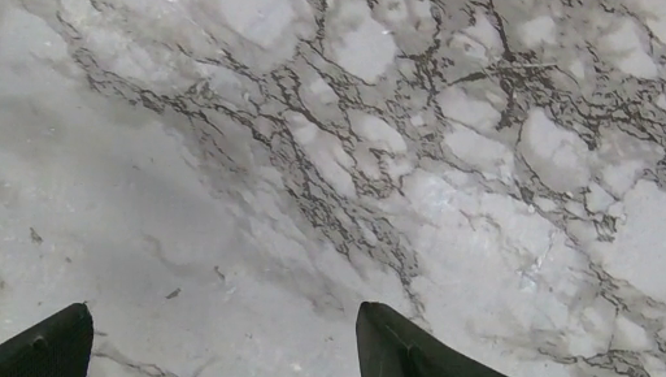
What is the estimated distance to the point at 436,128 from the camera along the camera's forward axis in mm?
230

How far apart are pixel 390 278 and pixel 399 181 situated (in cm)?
4.0

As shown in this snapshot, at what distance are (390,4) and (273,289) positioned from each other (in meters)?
0.115

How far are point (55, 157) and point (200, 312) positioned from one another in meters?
0.080

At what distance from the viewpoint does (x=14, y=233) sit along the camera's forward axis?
19.1cm

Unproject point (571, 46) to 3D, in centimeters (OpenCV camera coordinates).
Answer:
(9.2, -5.4, 24.0)

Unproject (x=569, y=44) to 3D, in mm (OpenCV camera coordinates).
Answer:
(90, -55, 239)

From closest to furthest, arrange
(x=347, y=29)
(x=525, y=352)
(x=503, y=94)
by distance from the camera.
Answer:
1. (x=347, y=29)
2. (x=503, y=94)
3. (x=525, y=352)

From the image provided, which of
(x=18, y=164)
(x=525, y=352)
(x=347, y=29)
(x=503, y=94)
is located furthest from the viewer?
(x=525, y=352)

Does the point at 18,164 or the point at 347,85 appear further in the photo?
the point at 347,85

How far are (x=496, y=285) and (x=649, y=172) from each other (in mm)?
80

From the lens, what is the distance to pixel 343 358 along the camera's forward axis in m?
0.234

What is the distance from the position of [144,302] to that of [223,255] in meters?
0.036

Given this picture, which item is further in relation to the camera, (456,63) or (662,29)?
(662,29)

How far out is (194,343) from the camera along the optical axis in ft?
0.707

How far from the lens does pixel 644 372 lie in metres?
0.276

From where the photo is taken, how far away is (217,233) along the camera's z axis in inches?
8.34

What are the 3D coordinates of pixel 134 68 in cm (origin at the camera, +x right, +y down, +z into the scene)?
(-7.0, -4.2, 19.6)

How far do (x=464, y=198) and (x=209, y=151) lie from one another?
104mm

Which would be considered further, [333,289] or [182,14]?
[333,289]

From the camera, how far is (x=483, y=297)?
24.7 centimetres

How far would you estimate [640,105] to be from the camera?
0.252 metres

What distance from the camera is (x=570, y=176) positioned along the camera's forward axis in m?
0.249
